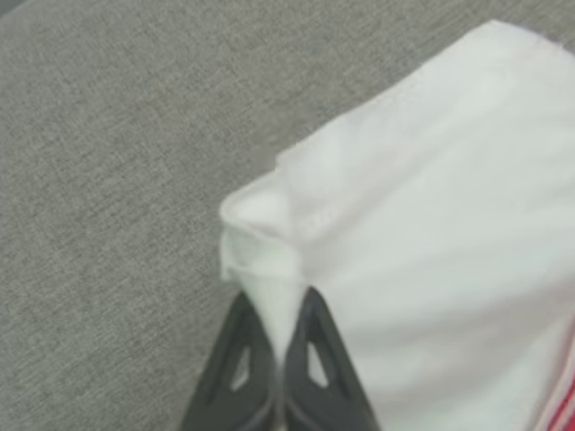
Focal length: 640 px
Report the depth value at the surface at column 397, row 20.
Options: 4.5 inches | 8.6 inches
8.6 inches
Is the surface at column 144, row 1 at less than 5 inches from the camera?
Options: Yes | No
No
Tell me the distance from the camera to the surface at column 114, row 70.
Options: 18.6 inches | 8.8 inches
8.8 inches
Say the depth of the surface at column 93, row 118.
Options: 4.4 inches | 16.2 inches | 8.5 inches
8.5 inches
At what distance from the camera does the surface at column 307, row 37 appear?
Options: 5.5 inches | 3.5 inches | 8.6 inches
8.6 inches
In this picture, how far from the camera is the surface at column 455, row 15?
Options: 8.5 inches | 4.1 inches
8.5 inches
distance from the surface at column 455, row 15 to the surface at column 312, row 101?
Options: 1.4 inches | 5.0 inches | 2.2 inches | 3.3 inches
2.2 inches
